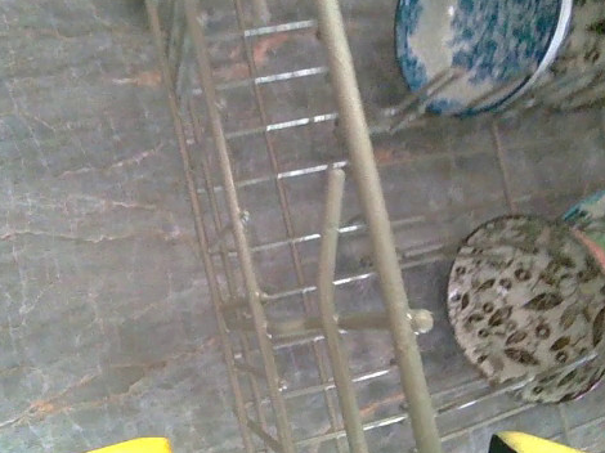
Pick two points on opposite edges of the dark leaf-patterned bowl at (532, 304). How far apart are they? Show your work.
True size ≈ 11.7 cm
Edges: (533, 216), (533, 402)
Size in the image = 402 - 216 = 186 px
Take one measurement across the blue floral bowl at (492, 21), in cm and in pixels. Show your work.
True size ≈ 10.7 cm
Edges: (395, 39), (561, 39)
Size in the image = 561 - 395 = 166 px
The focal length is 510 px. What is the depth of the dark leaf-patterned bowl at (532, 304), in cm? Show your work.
Distance = focal length × true size / size in the image = 510 × 11.7 / 186 = 32.1 cm
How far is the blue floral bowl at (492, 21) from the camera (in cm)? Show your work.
Distance = focal length × true size / size in the image = 510 × 10.7 / 166 = 32.9 cm
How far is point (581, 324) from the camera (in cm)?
32.6
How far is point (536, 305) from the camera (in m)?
0.352
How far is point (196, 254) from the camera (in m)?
0.321
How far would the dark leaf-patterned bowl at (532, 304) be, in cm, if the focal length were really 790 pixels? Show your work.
Distance = focal length × true size / size in the image = 790 × 11.7 / 186 = 49.7 cm
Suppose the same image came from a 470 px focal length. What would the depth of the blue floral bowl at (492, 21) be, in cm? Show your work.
Distance = focal length × true size / size in the image = 470 × 10.7 / 166 = 30.3 cm
